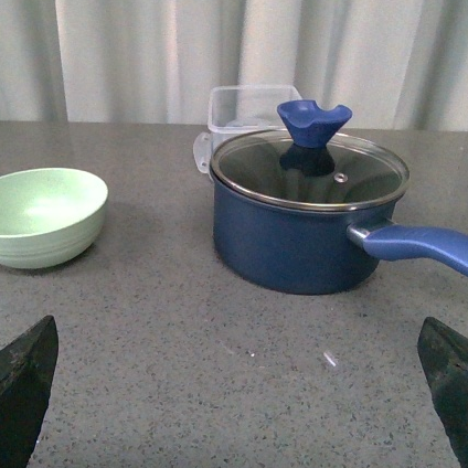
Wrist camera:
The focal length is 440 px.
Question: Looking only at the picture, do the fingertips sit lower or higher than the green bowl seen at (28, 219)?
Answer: lower

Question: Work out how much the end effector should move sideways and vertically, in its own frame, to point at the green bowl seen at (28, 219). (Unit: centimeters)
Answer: left by 18.0 cm and down by 14.8 cm

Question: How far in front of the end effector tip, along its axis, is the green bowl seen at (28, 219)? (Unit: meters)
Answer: 0.322 m

